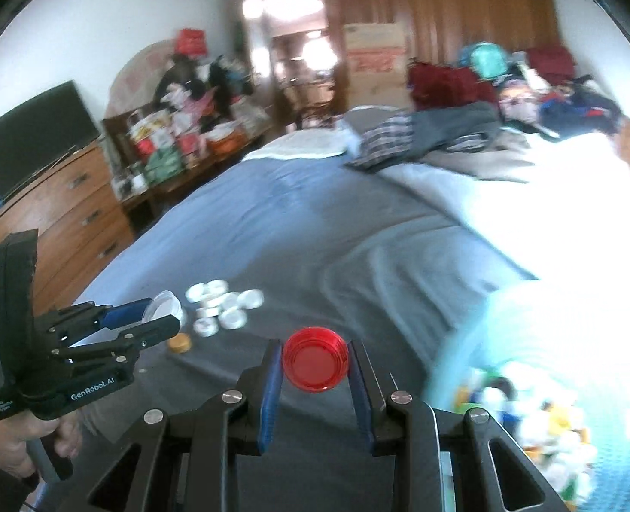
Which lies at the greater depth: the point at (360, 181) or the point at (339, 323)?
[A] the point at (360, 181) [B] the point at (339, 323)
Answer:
[A] the point at (360, 181)
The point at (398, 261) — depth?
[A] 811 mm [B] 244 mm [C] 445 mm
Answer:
[C] 445 mm
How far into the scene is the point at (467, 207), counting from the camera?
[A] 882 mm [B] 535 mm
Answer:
[B] 535 mm
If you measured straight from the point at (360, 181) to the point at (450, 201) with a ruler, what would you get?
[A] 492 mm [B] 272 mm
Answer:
[B] 272 mm
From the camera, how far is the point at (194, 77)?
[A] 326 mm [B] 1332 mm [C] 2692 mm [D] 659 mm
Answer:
[B] 1332 mm
